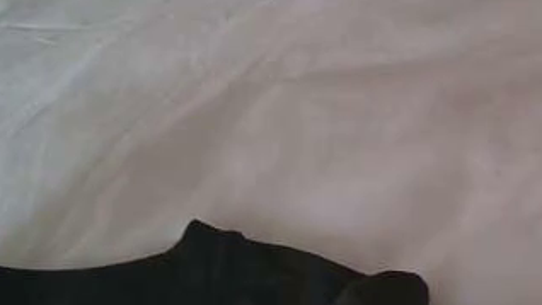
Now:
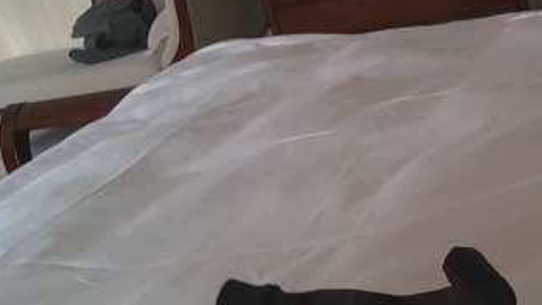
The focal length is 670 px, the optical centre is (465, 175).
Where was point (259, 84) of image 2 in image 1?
out of view
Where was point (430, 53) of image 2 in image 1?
out of view
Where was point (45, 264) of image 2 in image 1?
[2, 28]
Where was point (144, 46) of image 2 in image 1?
out of view
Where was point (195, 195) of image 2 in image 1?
out of view
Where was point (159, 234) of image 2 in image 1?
out of view
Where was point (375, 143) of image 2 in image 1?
out of view
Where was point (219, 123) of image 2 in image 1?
out of view
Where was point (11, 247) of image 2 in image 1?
out of view
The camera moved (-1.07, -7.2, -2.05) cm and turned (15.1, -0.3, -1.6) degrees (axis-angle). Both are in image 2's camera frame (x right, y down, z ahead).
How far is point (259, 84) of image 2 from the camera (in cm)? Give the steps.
Match in image 1: out of view, so can't triangulate
Depth by eye ~ 109.7 cm
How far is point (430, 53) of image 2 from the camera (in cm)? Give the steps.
Match in image 1: out of view, so can't triangulate
Depth by eye ~ 108.5 cm
